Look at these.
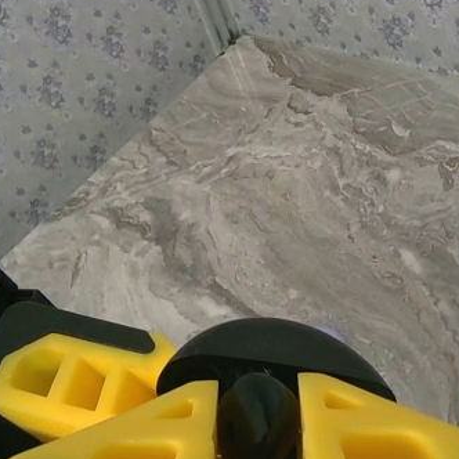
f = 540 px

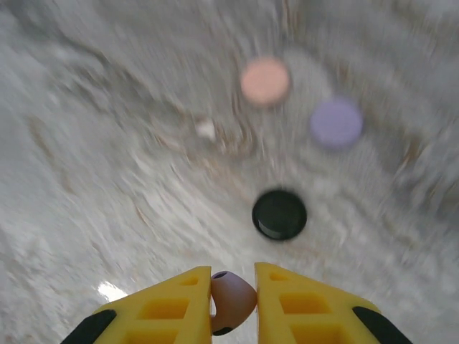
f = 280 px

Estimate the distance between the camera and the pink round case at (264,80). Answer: Its depth is about 28.1 cm.
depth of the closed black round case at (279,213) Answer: 24.8 cm.
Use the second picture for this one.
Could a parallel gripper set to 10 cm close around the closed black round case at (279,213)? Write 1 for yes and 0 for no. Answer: 1
